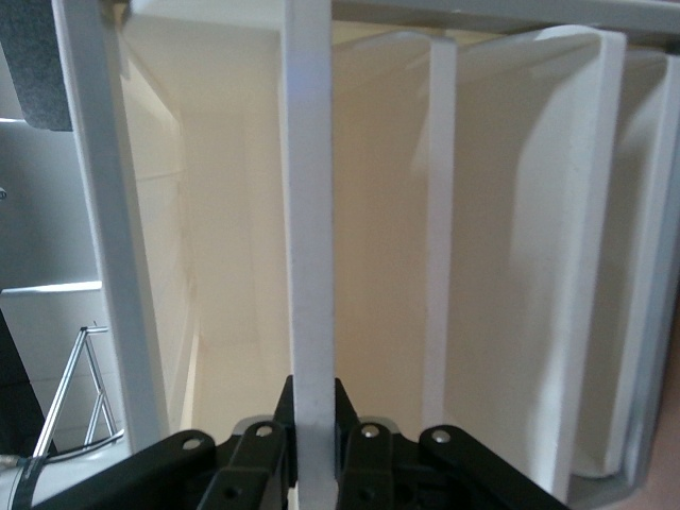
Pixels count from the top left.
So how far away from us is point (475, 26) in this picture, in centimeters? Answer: 17.2 centimetres
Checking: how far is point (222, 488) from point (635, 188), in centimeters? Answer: 24.7 centimetres
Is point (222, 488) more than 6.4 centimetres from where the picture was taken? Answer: Yes
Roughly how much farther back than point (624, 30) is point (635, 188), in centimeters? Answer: 3.9 centimetres
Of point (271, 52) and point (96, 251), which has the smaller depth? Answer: Point (96, 251)
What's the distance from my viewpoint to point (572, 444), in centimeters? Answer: 21.3 centimetres
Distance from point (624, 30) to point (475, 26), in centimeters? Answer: 7.3 centimetres
